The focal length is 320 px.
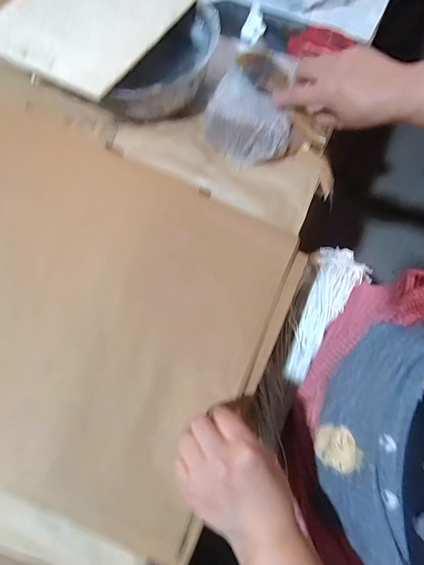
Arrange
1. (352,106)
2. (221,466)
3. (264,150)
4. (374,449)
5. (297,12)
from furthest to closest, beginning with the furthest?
(297,12) > (264,150) > (352,106) > (374,449) > (221,466)

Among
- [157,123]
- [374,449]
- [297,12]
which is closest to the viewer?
[374,449]

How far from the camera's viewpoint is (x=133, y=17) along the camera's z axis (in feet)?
1.521

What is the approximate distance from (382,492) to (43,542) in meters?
0.319

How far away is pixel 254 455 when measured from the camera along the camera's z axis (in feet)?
0.812

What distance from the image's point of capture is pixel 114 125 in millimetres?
478

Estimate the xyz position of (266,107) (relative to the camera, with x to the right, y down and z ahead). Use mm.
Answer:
(71, -225, 412)

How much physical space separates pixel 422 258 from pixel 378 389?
1.023 meters

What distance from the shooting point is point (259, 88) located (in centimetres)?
41.7

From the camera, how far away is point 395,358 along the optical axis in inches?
12.03

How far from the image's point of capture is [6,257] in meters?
0.405

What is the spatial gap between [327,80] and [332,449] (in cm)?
39.3

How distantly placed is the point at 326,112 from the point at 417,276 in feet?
0.899

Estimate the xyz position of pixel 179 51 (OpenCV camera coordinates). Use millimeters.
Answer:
(-46, -335, 468)

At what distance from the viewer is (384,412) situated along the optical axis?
11.04 inches

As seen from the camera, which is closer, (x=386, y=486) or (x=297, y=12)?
(x=386, y=486)

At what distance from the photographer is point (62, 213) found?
432mm

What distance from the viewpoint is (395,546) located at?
255 mm

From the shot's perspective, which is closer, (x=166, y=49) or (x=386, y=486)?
(x=386, y=486)

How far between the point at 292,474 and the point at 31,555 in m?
0.289

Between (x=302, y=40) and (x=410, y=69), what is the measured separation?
0.907ft

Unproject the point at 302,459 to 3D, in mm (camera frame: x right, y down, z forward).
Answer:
(111, 217, 381)
